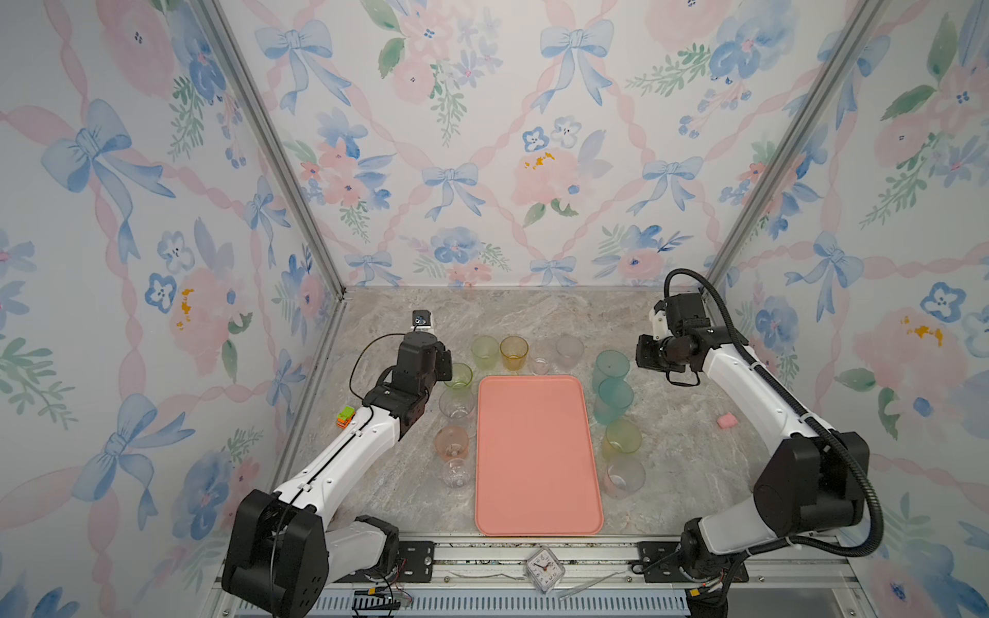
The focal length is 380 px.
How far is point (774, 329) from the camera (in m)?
0.981
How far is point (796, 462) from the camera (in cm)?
43.3
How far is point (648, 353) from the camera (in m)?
0.797
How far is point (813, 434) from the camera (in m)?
0.455
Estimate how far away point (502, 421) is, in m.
0.944
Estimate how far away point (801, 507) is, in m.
0.443
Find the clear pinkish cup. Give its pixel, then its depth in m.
(625, 476), 0.865 m
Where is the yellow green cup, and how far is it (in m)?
(626, 438), 0.837 m
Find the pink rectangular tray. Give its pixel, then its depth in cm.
(536, 475), 85.6 cm
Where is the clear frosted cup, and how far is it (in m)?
(541, 360), 1.061 m
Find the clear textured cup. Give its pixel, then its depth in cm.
(570, 349), 100.0 cm
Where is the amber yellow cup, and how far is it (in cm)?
(510, 345), 104.7 cm
